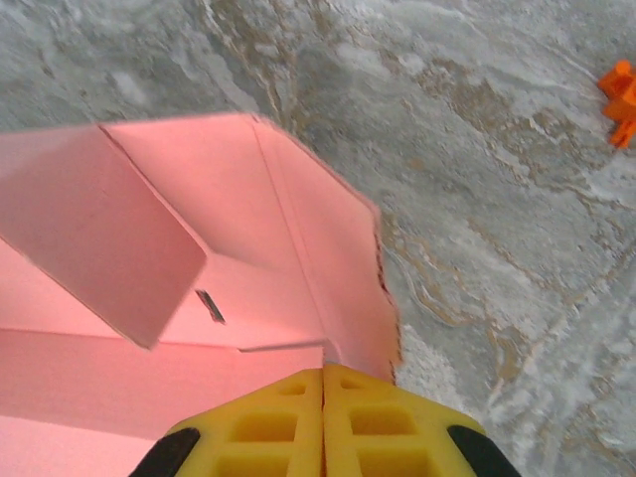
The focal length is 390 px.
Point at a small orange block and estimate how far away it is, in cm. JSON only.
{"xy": [617, 99], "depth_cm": 21.4}
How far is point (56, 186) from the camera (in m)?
0.081
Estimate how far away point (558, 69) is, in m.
0.231
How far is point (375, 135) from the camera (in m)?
0.239
